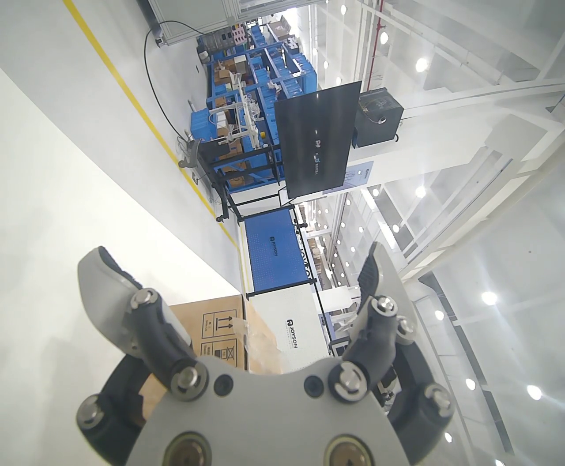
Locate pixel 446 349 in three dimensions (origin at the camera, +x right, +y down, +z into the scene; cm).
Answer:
(392.2, 249.9, 442.4)

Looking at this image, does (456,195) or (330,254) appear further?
(330,254)

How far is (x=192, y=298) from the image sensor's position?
482 mm

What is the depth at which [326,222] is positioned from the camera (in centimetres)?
601.3

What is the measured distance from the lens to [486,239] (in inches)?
146.90

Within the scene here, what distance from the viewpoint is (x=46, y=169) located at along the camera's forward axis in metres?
0.211

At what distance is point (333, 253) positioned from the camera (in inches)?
242.34

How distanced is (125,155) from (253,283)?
8.428ft

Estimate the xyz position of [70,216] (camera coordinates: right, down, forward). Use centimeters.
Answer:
(-22.8, -2.3, 22.9)

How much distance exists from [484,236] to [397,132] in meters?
2.663

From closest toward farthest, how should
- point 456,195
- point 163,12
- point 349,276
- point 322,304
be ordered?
point 163,12 < point 322,304 < point 456,195 < point 349,276

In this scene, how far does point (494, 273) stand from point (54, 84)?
5.986m

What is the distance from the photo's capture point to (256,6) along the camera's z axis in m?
2.157

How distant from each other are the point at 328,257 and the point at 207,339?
6128 mm

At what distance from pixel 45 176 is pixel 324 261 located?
6.170 metres

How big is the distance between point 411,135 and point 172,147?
11.396ft

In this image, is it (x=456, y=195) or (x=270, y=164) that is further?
(x=456, y=195)

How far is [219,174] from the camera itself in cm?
286.5

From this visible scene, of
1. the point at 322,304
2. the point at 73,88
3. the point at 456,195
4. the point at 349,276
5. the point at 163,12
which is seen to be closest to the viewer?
the point at 73,88

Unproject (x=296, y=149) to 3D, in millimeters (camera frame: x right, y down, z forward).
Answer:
(312, -1015, 2451)

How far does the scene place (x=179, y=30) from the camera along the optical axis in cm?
212.3

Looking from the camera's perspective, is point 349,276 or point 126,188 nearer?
point 126,188

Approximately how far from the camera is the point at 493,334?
142.04 inches
